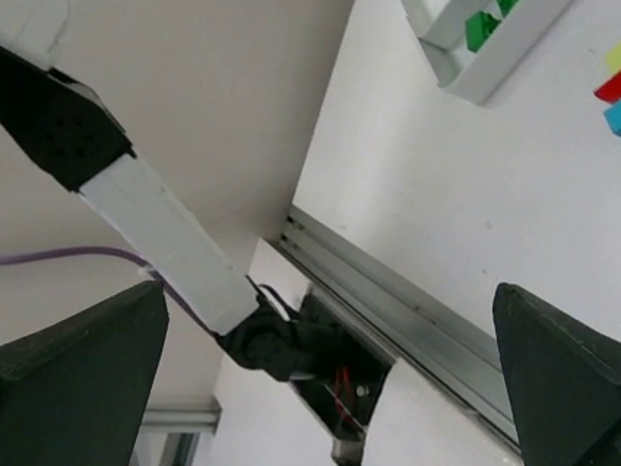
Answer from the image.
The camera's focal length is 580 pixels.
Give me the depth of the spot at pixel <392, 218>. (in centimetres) About 62 centimetres.
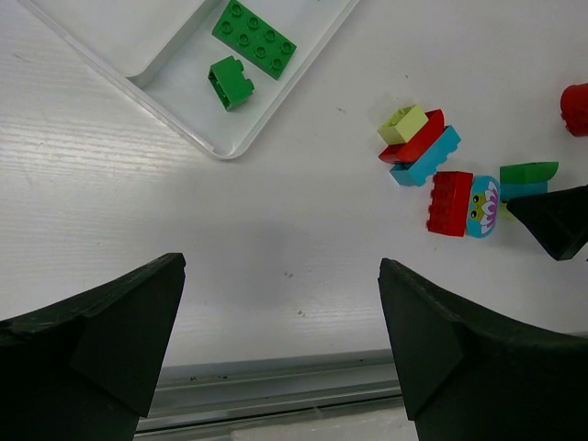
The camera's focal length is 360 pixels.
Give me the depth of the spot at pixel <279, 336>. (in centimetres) About 35 centimetres.
